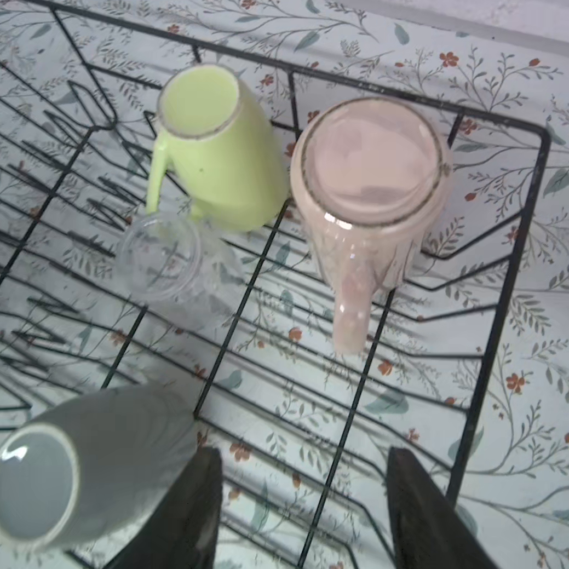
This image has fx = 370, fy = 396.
Which of the image's two halves, left or right, should you print if you want the pink mug at (x=372, y=157) in the print?

Right

If a grasp were aimed at the exact centre of this view, on which side of the gripper would the pink mug at (x=372, y=157) be, left or right?

Right

